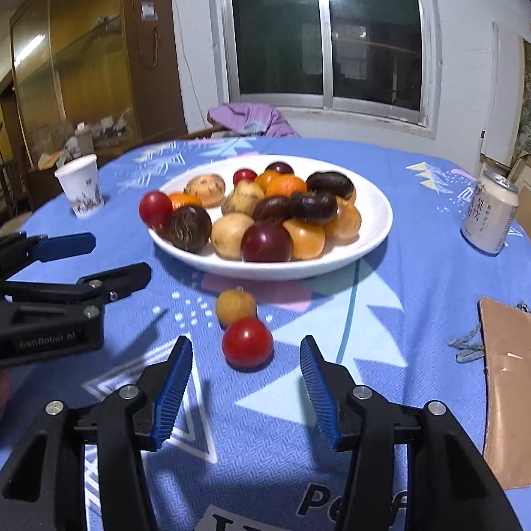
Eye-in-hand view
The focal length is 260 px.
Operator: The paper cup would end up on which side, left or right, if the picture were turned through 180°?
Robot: right
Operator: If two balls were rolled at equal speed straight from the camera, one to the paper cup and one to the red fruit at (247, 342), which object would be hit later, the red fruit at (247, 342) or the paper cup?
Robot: the paper cup
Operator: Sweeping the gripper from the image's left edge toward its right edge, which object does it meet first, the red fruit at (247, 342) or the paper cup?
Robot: the paper cup
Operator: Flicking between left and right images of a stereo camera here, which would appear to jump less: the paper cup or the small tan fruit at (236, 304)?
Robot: the paper cup
